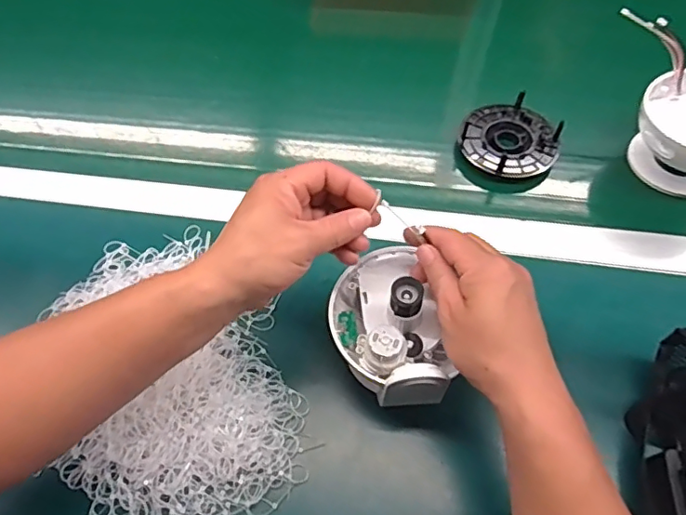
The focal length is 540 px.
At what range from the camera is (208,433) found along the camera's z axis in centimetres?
44.0

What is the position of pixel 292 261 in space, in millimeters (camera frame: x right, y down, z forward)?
(-36, 3, 363)

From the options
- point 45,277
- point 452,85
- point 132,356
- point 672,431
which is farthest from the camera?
point 452,85

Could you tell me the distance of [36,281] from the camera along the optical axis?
53.7 centimetres

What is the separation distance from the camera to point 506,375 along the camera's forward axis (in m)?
0.35

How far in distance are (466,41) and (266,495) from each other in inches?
28.67

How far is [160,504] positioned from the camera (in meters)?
0.43

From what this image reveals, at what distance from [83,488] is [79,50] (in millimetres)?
833

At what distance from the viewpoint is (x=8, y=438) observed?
33.4 centimetres

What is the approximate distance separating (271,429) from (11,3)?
898mm

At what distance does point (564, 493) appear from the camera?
32.6cm

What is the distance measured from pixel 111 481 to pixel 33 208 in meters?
0.32

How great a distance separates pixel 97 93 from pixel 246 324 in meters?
0.74

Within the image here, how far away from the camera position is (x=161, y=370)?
0.38 metres

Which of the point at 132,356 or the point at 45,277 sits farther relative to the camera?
the point at 45,277

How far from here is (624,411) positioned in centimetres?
47.5

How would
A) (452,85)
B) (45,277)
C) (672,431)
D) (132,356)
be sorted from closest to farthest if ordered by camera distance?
(132,356), (672,431), (45,277), (452,85)

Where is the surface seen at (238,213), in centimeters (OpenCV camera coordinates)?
(-7.4, -3.1, 37.2)

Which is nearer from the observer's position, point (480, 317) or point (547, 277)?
point (480, 317)

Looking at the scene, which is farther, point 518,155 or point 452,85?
point 452,85

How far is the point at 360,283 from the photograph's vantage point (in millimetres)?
458

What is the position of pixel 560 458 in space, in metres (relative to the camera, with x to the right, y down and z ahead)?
(0.121, 0.113, 0.329)

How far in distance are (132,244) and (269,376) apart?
0.21 m
